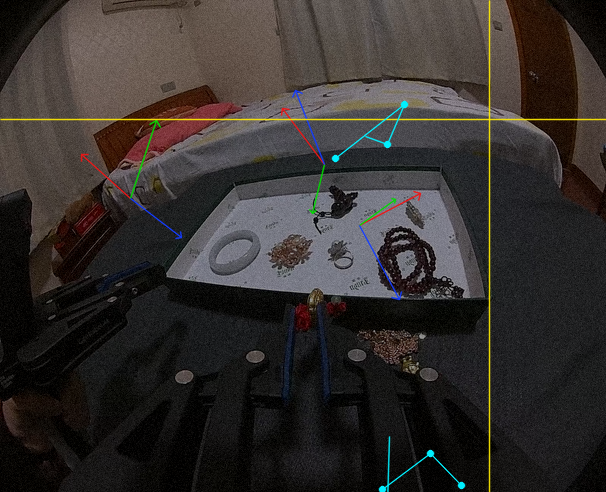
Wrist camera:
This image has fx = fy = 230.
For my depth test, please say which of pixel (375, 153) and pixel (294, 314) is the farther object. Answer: pixel (375, 153)
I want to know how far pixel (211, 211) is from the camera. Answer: 325 millimeters
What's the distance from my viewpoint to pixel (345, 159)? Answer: 457 millimeters
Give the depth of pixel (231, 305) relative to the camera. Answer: 220 millimeters
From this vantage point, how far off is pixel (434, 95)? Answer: 651 millimeters
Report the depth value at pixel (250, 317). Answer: 208 millimeters
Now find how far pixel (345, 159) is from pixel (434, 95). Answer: 631 millimeters
